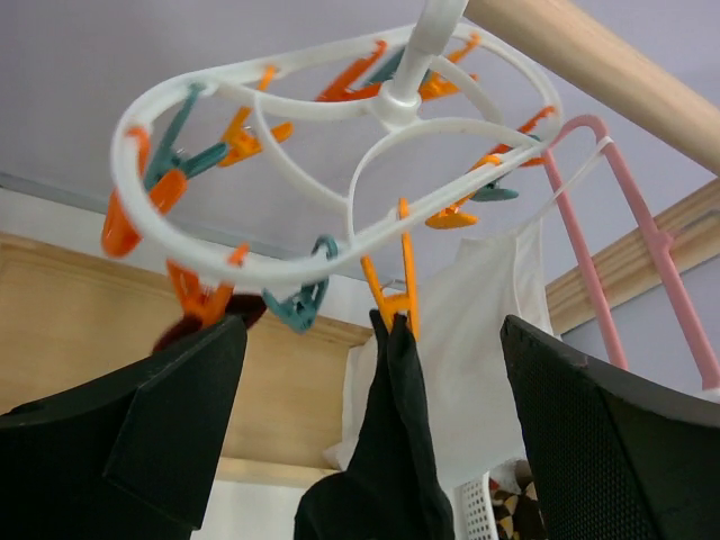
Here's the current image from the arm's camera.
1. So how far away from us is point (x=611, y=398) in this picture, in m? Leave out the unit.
0.079
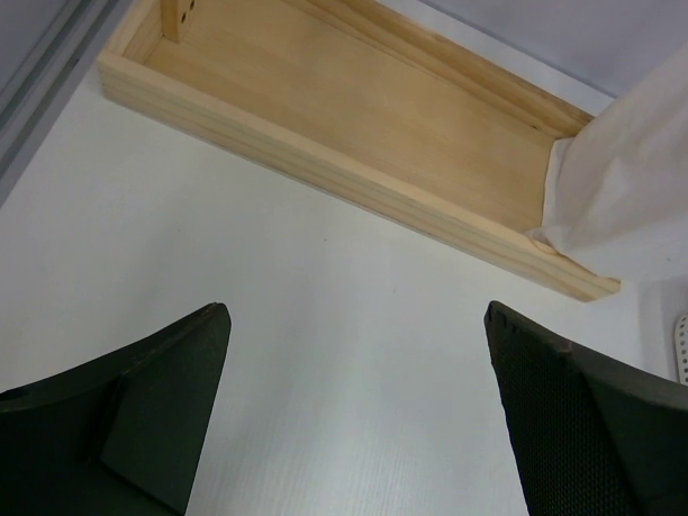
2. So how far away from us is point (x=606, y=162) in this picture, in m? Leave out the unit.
0.491
